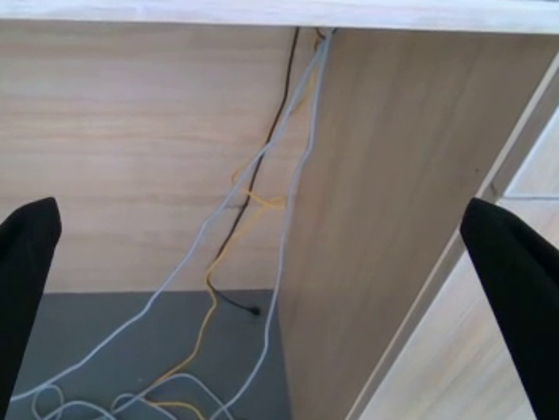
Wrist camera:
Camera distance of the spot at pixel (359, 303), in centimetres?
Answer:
Roughly 68.3 centimetres from the viewpoint.
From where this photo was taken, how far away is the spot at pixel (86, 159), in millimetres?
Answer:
Around 953 millimetres.
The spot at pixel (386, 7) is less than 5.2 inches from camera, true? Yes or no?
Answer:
No
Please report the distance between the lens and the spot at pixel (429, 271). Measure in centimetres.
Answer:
49.8 centimetres or so.
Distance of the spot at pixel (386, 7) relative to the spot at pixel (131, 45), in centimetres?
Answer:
Around 63.0 centimetres.
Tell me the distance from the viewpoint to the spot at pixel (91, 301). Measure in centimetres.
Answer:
It's 121.4 centimetres away.
